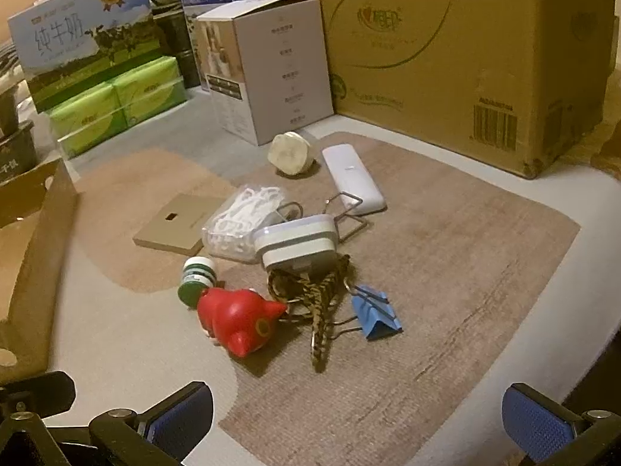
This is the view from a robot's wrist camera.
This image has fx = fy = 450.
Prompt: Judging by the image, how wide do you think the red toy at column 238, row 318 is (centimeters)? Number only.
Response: 4.4

